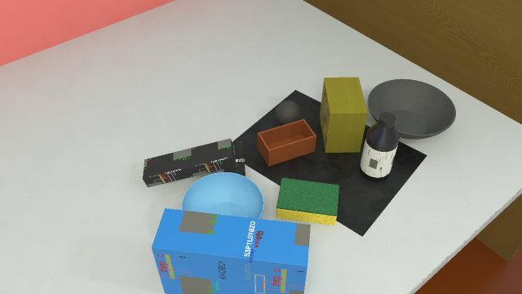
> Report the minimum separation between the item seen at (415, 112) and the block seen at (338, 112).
~0.023 m
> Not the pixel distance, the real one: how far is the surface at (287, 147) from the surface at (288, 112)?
~0.097 m
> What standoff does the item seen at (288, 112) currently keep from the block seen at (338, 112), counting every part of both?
~0.046 m
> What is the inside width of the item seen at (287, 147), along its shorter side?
~0.050 m
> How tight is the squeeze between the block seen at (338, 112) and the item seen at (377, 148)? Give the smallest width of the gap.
~0.027 m
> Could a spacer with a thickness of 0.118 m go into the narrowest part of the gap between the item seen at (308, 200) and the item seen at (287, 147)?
nope
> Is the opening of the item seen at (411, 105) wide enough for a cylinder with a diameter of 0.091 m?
yep
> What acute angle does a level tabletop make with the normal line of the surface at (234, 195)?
~40°
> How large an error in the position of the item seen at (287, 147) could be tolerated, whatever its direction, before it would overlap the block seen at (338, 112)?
~0.022 m
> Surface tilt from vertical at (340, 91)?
~90°
